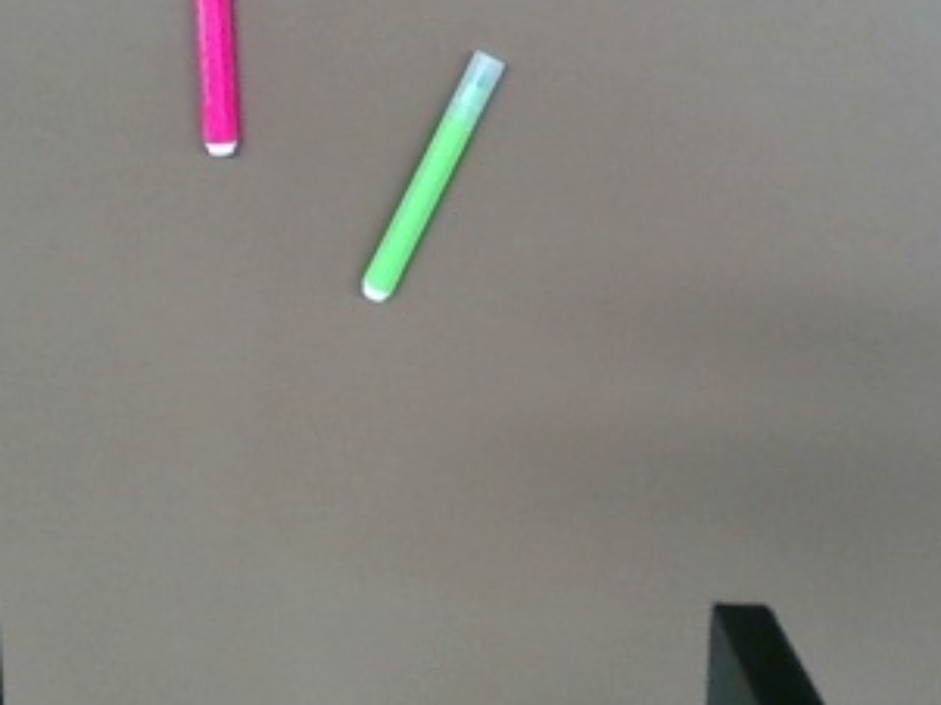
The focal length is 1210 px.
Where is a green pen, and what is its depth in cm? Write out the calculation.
Position in the image: (456, 126)
Edge pixels: (371, 297), (491, 57)
Size in the image = sqrt((491 - 371)**2 + (297 - 57)**2) = 268 px
Real size ~ 13.1 cm
Distance from the camera = focal length * real size / size in the image = 1210 * 13.1 / 268 = 59.1 cm
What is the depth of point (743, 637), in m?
0.14
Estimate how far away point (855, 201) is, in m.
0.60
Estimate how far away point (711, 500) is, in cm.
63.3
